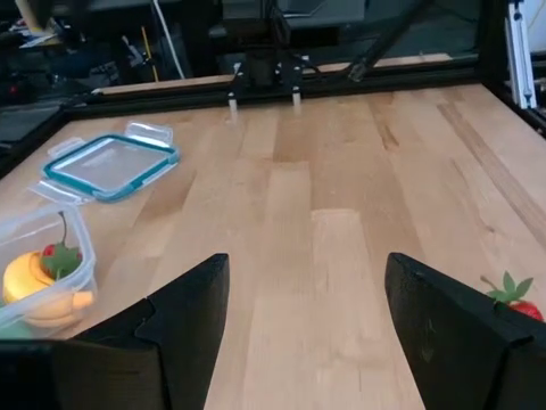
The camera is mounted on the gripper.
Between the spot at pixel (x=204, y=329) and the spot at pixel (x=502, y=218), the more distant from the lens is the spot at pixel (x=502, y=218).
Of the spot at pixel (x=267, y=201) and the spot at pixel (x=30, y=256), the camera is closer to the spot at pixel (x=30, y=256).
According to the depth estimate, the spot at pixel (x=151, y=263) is 33.9 cm from the camera.
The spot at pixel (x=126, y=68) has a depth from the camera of 232.7 cm.
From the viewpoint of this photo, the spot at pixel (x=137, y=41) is 243.0 cm away.
